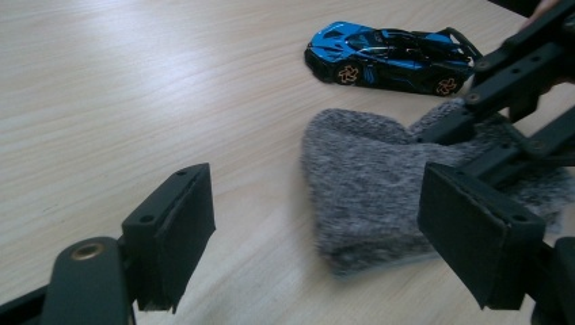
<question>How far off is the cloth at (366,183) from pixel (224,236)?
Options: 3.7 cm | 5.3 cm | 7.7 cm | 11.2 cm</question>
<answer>7.7 cm</answer>
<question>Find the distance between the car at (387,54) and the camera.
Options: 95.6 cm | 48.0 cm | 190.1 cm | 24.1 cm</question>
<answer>24.1 cm</answer>
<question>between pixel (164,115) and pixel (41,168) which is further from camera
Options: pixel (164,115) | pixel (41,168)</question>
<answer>pixel (164,115)</answer>
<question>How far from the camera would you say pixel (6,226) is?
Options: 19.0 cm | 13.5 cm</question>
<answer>13.5 cm</answer>
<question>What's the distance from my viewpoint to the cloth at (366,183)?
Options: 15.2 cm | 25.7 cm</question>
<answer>15.2 cm</answer>
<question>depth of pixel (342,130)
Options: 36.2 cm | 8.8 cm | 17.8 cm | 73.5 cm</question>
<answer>17.8 cm</answer>
